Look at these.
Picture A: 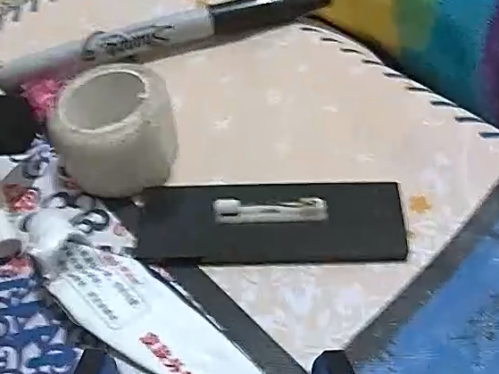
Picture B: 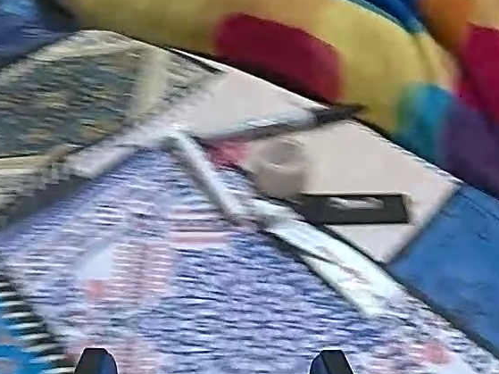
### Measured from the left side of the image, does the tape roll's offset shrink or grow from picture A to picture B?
grow

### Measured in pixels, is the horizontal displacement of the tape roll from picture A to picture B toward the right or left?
right

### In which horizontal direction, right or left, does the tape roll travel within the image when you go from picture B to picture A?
left

